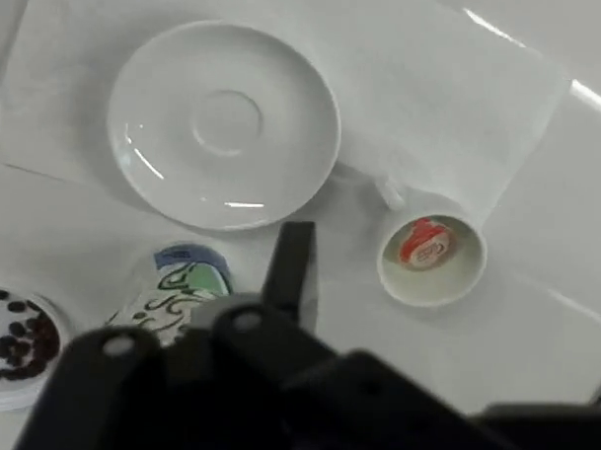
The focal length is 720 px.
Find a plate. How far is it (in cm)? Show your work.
Location: (221, 121)
Endpoints: (108, 125), (339, 125)
Span in the image = 339 - 108 = 231 px
Real span: about 12.2 cm
Depth = focal length * real span / span in the image = 720 * 12.2 / 231 = 38.0 cm
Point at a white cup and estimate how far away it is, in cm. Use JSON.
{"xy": [432, 245], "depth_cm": 41.4}
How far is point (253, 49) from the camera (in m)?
0.376
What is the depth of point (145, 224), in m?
0.420
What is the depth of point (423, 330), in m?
0.476
